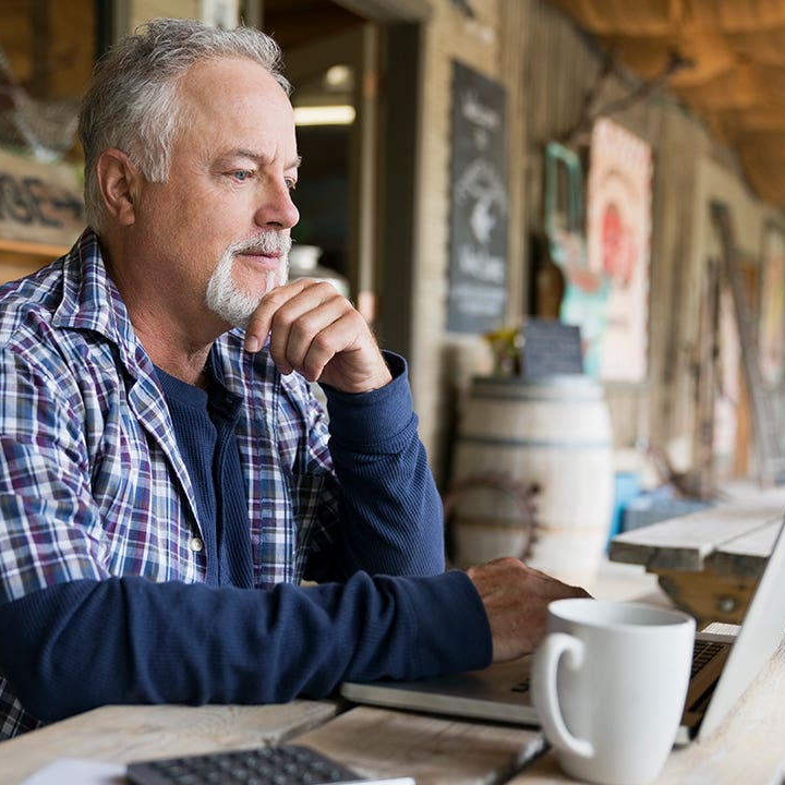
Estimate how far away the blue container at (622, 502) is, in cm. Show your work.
Edge pixels: (617, 471), (608, 551)
True size ≈ 38.0 cm
Apparent size = √((617 − 608)² + (551 − 471)²) = 81 px
Focal length ≈ 1200 px
Depth = focal length × true size / apparent size = 1200 × 38.0 / 81 = 563.0 cm
